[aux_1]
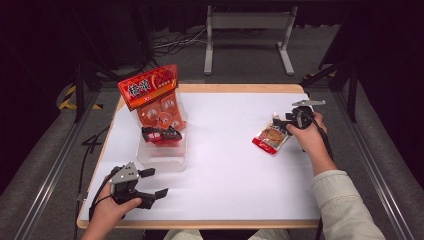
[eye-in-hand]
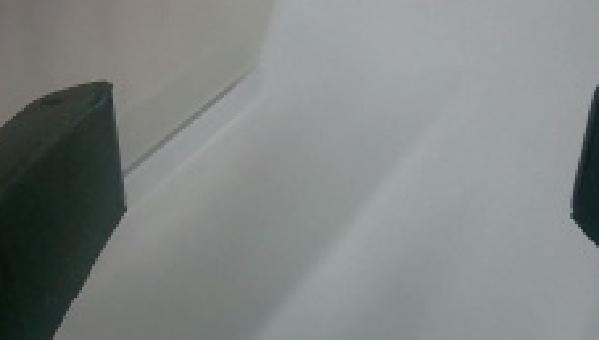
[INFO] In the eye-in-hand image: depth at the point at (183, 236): 0.15 metres
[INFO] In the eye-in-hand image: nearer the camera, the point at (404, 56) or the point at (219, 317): The point at (219, 317)
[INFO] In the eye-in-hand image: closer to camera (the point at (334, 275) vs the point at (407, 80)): The point at (334, 275)
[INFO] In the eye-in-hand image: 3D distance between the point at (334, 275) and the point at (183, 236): 0.04 metres
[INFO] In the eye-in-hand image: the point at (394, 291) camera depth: 0.15 metres
